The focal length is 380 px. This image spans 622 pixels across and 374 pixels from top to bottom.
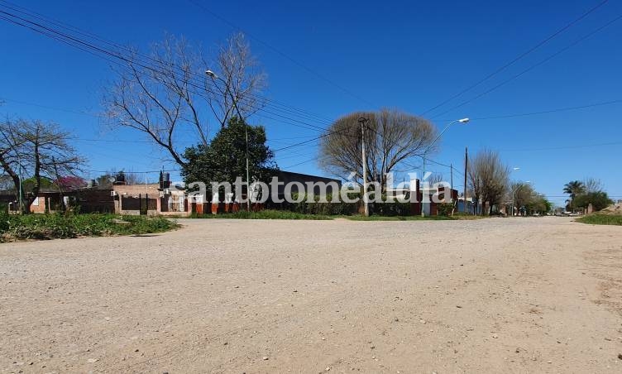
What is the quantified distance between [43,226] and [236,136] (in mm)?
21065

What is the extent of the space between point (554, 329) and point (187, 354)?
359 centimetres

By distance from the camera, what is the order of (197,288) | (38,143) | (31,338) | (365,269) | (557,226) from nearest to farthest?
(31,338) → (197,288) → (365,269) → (557,226) → (38,143)

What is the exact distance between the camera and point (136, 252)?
8.64m

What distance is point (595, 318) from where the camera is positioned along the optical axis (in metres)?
4.29

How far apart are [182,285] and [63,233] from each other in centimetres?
896

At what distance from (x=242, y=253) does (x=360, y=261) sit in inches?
107

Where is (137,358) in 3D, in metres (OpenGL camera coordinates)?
(-1.37, -1.35, -3.01)

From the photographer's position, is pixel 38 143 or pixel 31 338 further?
pixel 38 143

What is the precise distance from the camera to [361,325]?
3881 millimetres

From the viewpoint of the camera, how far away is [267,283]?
18.3 ft

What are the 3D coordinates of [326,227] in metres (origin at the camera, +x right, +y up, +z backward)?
(0.72, -1.93, -18.08)

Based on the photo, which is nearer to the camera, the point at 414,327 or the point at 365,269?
the point at 414,327

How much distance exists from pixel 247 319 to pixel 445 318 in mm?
2127

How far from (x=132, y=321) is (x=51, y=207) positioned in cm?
4666

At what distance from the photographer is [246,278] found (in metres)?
5.90

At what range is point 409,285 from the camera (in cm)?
564

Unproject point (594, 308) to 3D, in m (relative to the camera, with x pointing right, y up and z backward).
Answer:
(3.46, -1.48, -4.68)

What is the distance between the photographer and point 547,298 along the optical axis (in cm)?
511

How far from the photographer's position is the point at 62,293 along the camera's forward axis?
4.88 m

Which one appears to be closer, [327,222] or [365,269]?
[365,269]

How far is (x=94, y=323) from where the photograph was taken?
3.76m

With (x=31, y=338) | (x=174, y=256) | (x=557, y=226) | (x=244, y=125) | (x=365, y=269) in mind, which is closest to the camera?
(x=31, y=338)
